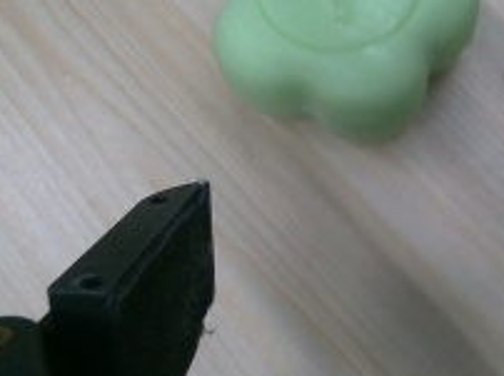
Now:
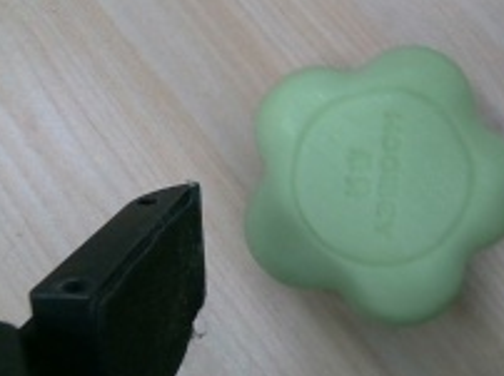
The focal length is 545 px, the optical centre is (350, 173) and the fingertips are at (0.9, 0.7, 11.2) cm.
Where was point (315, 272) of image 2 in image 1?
[281, 69]
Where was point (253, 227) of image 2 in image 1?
[221, 46]
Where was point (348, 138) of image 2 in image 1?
out of view
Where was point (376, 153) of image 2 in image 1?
out of view
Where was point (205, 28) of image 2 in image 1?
out of view
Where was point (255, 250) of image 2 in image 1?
[225, 69]
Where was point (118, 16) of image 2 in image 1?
out of view
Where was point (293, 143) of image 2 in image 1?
out of view
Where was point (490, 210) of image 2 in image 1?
out of view
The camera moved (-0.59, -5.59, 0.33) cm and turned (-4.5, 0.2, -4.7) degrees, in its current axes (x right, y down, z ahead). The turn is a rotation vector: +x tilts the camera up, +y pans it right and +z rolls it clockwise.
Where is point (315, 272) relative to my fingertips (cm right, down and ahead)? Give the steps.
Match in image 1: (281, 69)
Lens distortion: small
Corrected for the turn = (281, 69) rotated by (4.5, -0.2, 4.7) degrees = (288, 18)
Disparity in y = 18 - 272 = -254 px
Pixels from centre = 18 - 173 = -155 px
Depth = (focal length * move down - pixels from centre * move ahead) / disparity = (545 * (-5.59) - (-155) * 0.33) / (-254) = (-3046.55 - (-51.15)) / (-254) = -2995.4 / (-254) = 11.8 cm
Right of the camera = (x - centre x) * depth / focal length = (315 - 350) * 11.8 / 545 = -0.8 cm
Down from the camera = (y - centre y) * depth / focal length = (272 - 173) * 11.8 / 545 = 2.1 cm
Offset = (right, down, depth) - fingertips = (-0.8, 2.1, 11.8) - (0.9, 0.7, 11.2) = (-1.7, 1.4, 0.6) cm
Would the fingertips close on that exact spot? maybe
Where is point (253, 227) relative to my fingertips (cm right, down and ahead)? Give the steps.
Match in image 1: (221, 46)
Lens distortion: small
Corrected for the turn = (221, 46) rotated by (4.5, -0.2, 4.7) degrees = (229, -11)
Disparity in y = -11 - 227 = -238 px
Pixels from centre = -11 - 173 = -184 px
Depth = (focal length * move down - pixels from centre * move ahead) / disparity = (545 * (-5.59) - (-184) * 0.33) / (-238) = (-3046.55 - (-60.72)) / (-238) = -2985.83 / (-238) = 12.5 cm
Right of the camera = (x - centre x) * depth / focal length = (253 - 350) * 12.5 / 545 = -2.2 cm
Down from the camera = (y - centre y) * depth / focal length = (227 - 173) * 12.5 / 545 = 1.2 cm
Offset = (right, down, depth) - fingertips = (-2.2, 1.2, 12.5) - (0.9, 0.7, 11.2) = (-3.1, 0.5, 1.3) cm
Would the fingertips close on that exact spot? maybe
